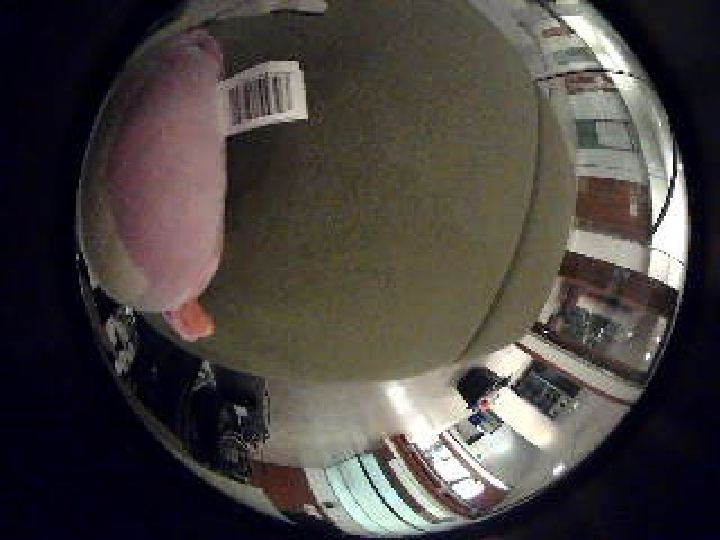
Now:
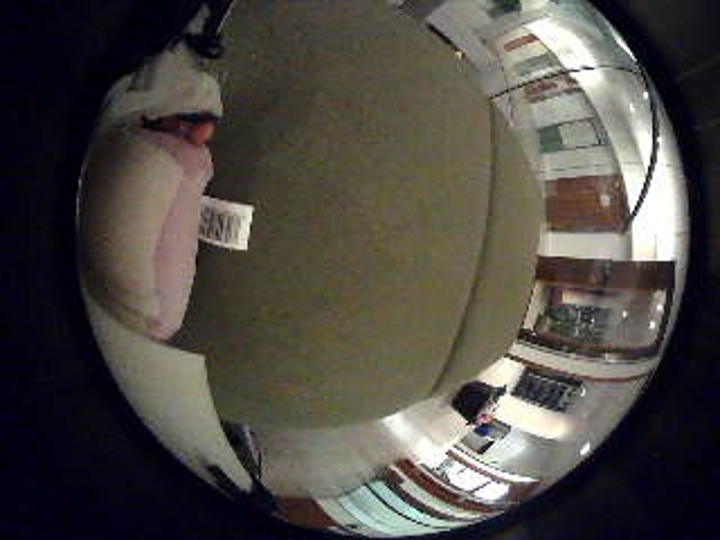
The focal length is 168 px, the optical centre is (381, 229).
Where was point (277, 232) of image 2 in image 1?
[373, 161]
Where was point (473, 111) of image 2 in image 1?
[522, 91]
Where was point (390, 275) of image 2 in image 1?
[457, 221]
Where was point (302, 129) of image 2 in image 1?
[395, 77]
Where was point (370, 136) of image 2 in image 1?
[447, 94]
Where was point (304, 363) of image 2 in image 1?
[372, 299]
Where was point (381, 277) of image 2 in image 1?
[450, 221]
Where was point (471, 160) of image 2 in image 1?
[521, 134]
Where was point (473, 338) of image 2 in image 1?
[505, 307]
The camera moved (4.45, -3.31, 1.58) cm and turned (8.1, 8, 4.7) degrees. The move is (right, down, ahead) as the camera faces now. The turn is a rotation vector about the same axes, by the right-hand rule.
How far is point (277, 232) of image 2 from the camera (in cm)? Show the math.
Same point in image 1: (373, 161)
Lens distortion: too large to triangulate
Depth ≈ 10.2 cm
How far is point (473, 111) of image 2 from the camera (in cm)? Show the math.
Same point in image 1: (522, 91)
Lens distortion: too large to triangulate
Depth ≈ 24.6 cm
